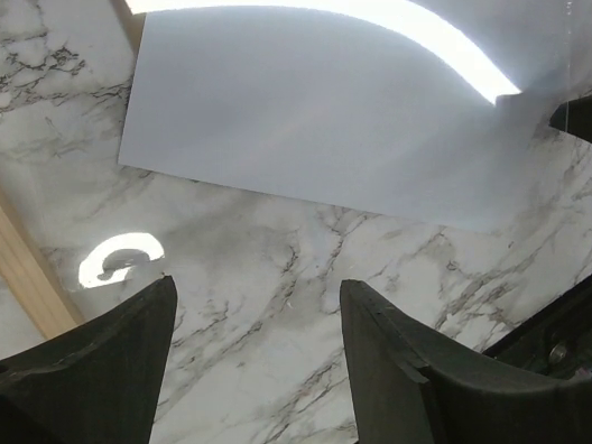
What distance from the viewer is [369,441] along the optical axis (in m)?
0.107

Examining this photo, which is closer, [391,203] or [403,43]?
[403,43]

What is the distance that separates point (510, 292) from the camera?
0.415 meters

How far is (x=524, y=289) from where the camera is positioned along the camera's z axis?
425 millimetres

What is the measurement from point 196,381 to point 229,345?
31mm

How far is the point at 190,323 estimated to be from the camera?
0.848 feet

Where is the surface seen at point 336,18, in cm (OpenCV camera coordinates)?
(2.2, -10.8, 23.7)

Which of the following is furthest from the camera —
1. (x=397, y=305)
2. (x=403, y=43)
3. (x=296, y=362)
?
(x=397, y=305)

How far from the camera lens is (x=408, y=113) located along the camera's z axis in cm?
28.2

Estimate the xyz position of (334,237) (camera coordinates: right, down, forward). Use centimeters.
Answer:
(2.5, 1.0, 28.9)

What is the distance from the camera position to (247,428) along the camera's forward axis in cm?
31.1

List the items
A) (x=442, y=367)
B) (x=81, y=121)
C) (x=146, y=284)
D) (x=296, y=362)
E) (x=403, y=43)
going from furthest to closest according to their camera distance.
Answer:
(x=296, y=362)
(x=403, y=43)
(x=146, y=284)
(x=81, y=121)
(x=442, y=367)

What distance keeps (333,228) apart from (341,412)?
0.168 m

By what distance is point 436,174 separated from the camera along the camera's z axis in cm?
31.4

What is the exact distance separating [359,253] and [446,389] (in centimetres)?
24.5

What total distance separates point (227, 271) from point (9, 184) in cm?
12.0

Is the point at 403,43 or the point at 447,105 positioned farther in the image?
the point at 447,105

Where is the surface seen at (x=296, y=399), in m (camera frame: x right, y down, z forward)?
(0.000, 0.134, 0.325)

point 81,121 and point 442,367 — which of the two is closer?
point 442,367

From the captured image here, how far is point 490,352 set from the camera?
0.438 meters

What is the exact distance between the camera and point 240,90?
0.225m

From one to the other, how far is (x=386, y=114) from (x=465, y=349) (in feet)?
0.683

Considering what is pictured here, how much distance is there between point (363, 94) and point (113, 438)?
0.739 ft
